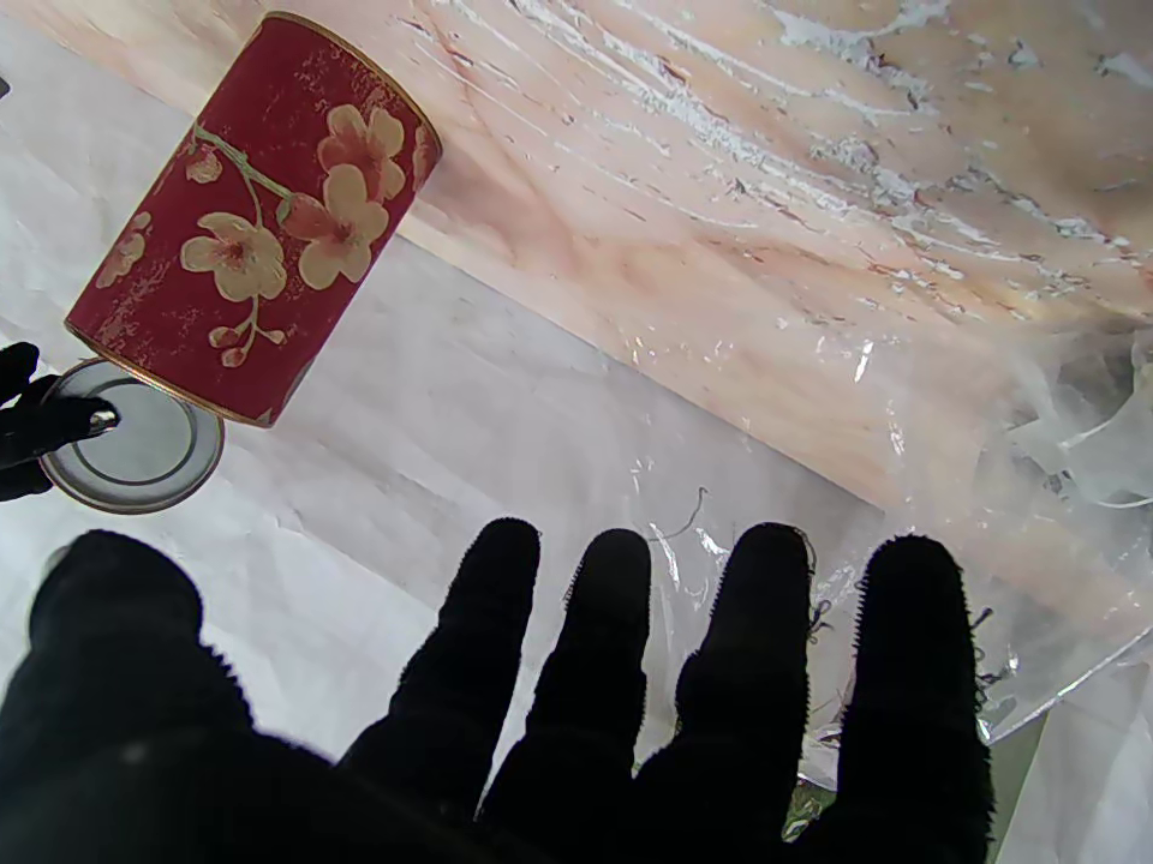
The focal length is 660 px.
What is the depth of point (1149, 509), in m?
0.19
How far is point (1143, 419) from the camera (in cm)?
17.7
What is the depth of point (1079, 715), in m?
0.54
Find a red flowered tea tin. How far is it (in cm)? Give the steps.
Location: (260, 229)
Endpoints: (160, 387), (369, 60)
Apparent span = sqrt((369 - 160)^2 + (387 - 60)^2) = 388 px
Actual span: about 16.9 cm
Distance from the camera = focal length * actual span / apparent span = 660 * 16.9 / 388 = 28.7 cm
